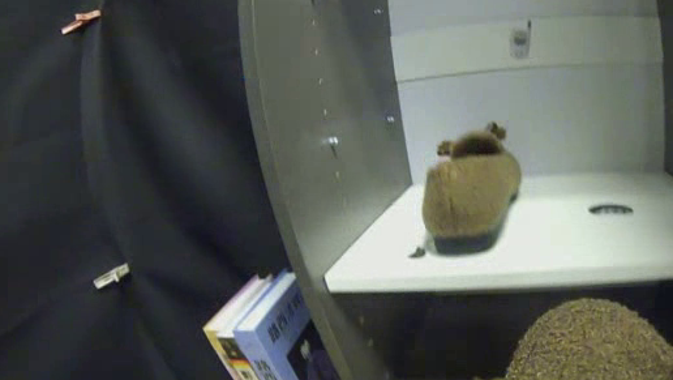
Prompt: Let me know whether the shoe cabinet @ (300, 103) is farther from the camera than 0.2 meters.
[a] No [b] Yes
Response: [b] Yes

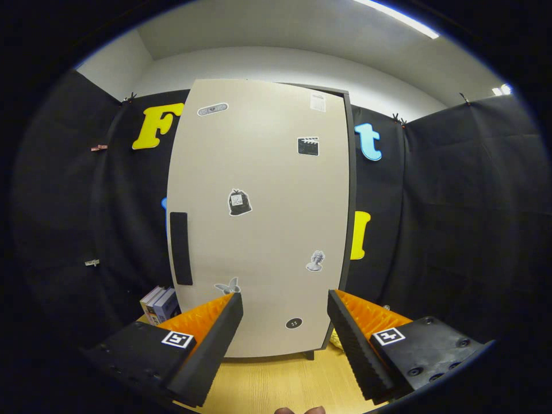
Prompt: Let me know whether the tall beige shoe cabinet @ (256, 219) is farther from the camera than 0.5 meters.
[a] Yes [b] No
Response: [b] No

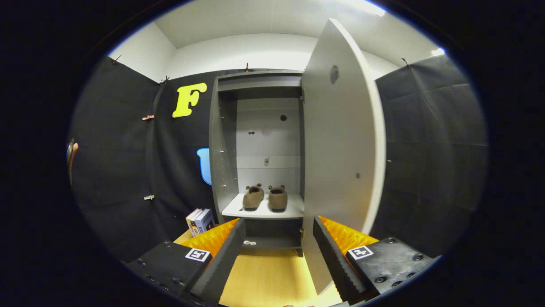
Prompt: Let me know whether the tall grey shoe cabinet @ (223, 139) is farther from the camera than 0.5 meters.
[a] No [b] Yes
Response: [b] Yes

